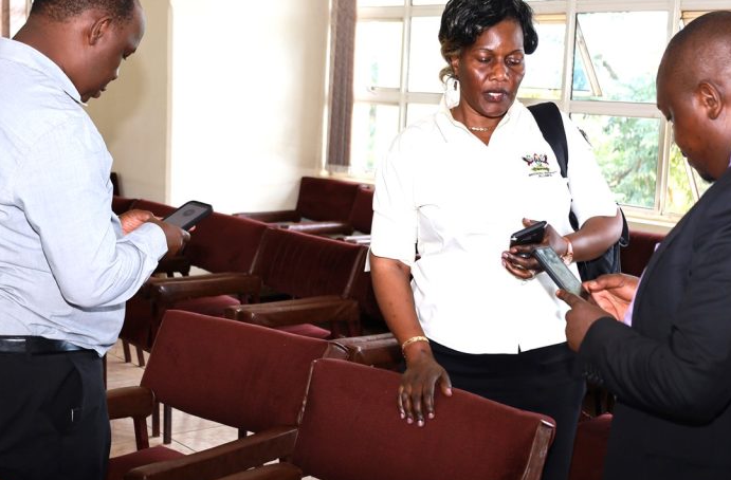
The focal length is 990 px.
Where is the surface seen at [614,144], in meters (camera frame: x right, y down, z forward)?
(1.67, -0.64, 6.65)

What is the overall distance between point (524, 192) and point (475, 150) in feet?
0.49

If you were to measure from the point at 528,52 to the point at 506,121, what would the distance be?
0.56 feet

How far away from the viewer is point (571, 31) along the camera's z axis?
6.79 m

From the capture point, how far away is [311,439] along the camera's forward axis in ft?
7.58

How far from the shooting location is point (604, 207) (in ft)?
7.90

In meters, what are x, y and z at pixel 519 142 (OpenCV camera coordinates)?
(0.36, -0.23, 2.32)

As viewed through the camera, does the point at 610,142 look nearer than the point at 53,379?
No

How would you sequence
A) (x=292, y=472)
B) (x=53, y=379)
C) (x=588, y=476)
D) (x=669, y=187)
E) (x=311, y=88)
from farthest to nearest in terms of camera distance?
1. (x=311, y=88)
2. (x=669, y=187)
3. (x=588, y=476)
4. (x=292, y=472)
5. (x=53, y=379)

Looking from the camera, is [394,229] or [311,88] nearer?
[394,229]

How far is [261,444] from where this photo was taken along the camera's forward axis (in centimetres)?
254

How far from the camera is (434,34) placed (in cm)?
792

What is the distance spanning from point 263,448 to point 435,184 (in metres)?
0.83

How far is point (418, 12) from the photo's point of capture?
7.92m

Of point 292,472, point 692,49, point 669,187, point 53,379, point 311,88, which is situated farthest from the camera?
point 311,88

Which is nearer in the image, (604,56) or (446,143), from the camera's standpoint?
(446,143)

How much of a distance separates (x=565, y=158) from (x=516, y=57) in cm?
27

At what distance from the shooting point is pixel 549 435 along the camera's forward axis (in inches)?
76.5

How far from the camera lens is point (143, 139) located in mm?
8186

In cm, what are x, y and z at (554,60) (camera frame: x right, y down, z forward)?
(133, -126, 699)

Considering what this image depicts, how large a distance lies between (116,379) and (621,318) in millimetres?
4248

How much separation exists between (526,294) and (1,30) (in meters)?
9.68

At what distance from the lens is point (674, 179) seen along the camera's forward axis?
248 inches
